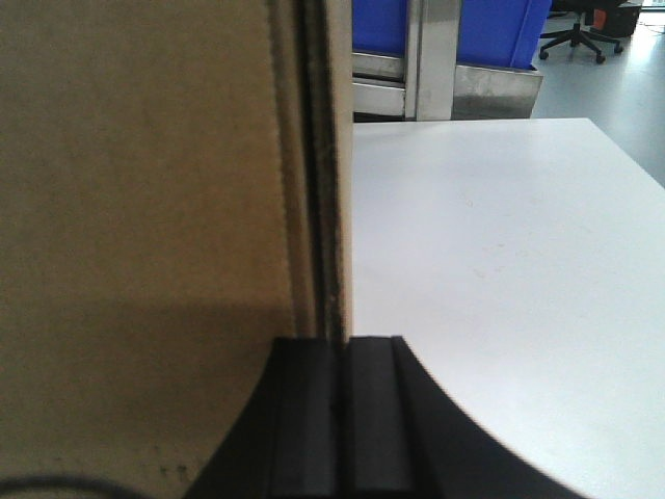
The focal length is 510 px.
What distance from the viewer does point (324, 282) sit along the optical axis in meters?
0.109

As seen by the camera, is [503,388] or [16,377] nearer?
[16,377]

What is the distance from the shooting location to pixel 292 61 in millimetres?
92

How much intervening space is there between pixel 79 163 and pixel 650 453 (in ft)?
1.010

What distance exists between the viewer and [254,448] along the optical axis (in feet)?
0.240

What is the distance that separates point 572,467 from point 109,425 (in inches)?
9.49

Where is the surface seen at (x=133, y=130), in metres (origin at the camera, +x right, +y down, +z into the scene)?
(-0.037, -0.019, 0.096)

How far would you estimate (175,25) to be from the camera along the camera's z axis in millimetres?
88

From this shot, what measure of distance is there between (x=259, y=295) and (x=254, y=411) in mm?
32

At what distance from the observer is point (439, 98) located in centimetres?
68.1

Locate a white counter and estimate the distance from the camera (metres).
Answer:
(500, 270), 0.409 metres

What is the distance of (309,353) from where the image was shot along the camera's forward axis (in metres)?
0.097

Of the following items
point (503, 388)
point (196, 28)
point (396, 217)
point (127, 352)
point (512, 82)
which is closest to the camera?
point (196, 28)

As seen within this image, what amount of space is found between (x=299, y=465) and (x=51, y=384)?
8.1 cm

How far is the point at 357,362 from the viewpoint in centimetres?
9.4

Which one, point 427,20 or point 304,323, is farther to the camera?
point 427,20

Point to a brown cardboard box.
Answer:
(145, 209)

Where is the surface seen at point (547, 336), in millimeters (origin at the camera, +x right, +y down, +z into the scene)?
(145, 70, 348)

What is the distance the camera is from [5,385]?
0.405 feet

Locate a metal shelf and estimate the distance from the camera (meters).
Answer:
[432,61], 0.655 meters
